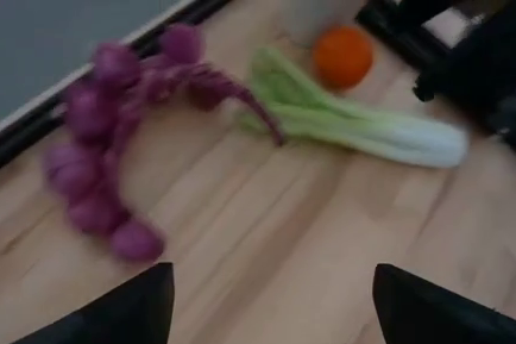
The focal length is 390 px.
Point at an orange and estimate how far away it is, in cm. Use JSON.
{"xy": [343, 49], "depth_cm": 48.6}
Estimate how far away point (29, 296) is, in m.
0.34
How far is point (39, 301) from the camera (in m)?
0.34
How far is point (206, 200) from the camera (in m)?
0.42
